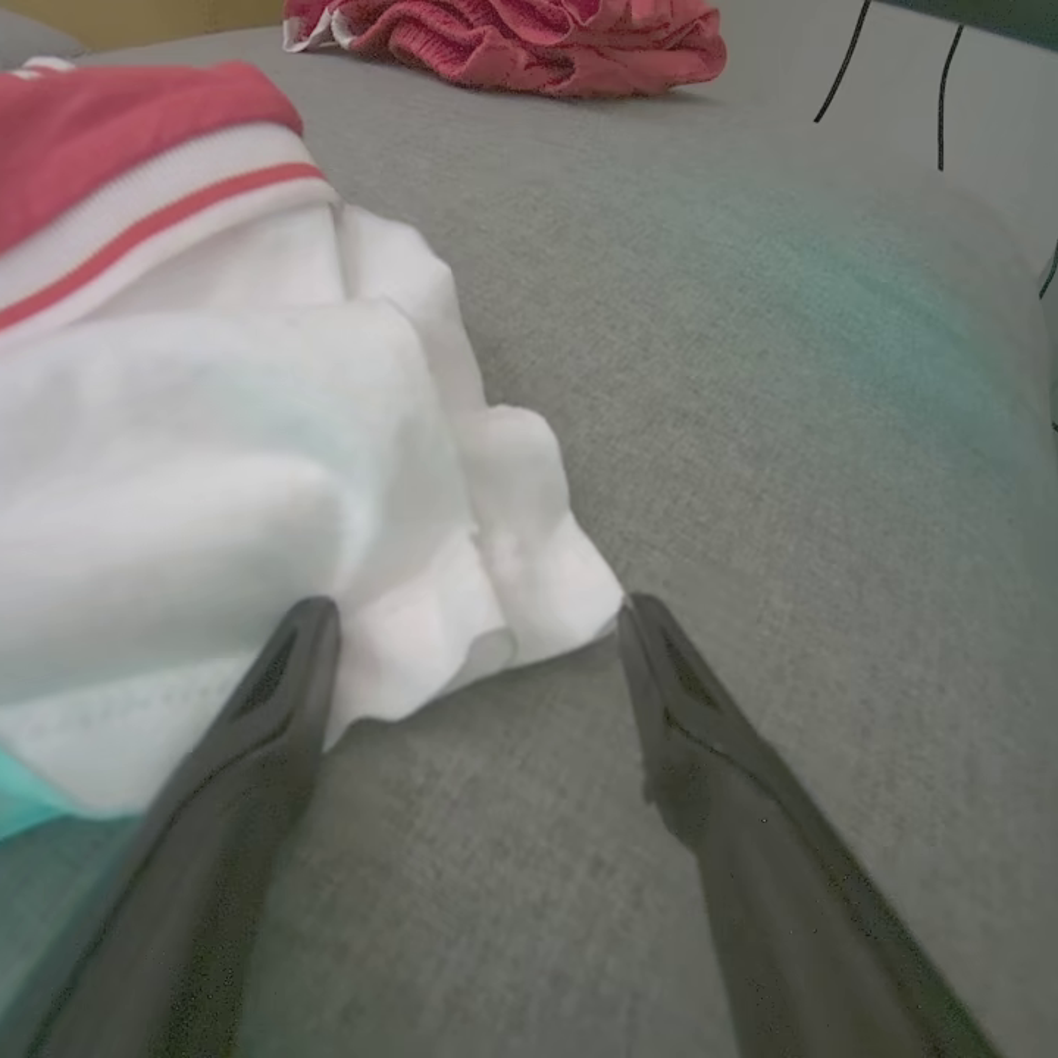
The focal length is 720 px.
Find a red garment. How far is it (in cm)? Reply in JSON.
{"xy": [529, 46], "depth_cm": 29.3}
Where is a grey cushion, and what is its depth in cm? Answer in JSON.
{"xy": [751, 303], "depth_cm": 20.1}
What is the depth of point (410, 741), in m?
0.10
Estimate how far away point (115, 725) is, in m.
0.08
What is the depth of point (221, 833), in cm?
6.7
